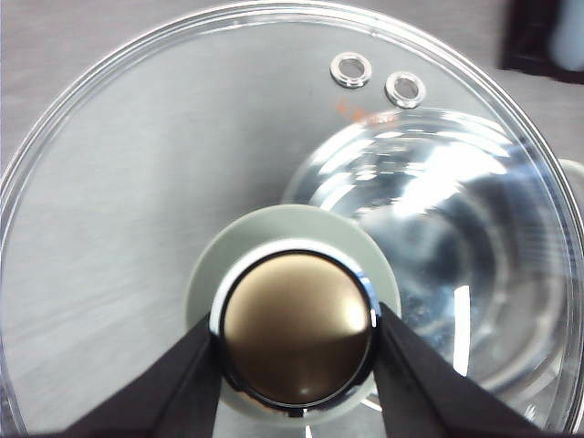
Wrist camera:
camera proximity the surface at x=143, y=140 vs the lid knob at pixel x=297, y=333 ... lid knob at pixel x=297, y=333
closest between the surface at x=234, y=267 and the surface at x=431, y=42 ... surface at x=234, y=267
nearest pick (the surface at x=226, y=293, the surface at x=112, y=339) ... surface at x=226, y=293
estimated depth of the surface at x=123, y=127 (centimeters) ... 49.4
